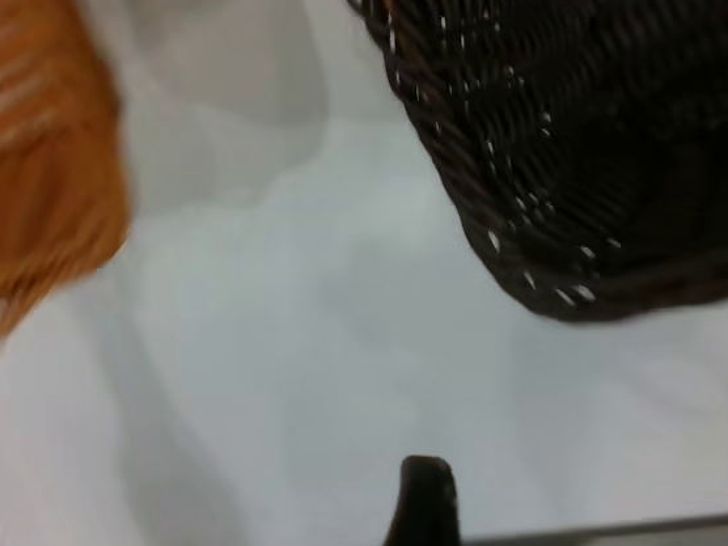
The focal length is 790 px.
What is the distance between the camera and point (606, 275) in millimeters? A rough figure will do. -> 248 millimeters
Determine the distance from point (606, 275) to the black basket near (583, 134). [millimeters] A rough figure will do. -> 89 millimeters
please estimate depth for the black basket near (583, 134)
[millimeters] A rough figure will do. -> 317 millimeters
So how far away from us is point (200, 13) in this picture in millimeters? A rough figure will do. -> 416 millimeters
Between point (422, 0) and point (216, 187), which is further from where the shot was taken? -> point (216, 187)
Camera-to-point (499, 449) range in millimeters? A rough figure will do. -> 412 millimeters
Need depth of point (495, 17) from the camera. [millimeters] A rough figure will do. -> 306 millimeters
What's the depth to point (623, 270) in millimeters? A rough figure will do. -> 247 millimeters
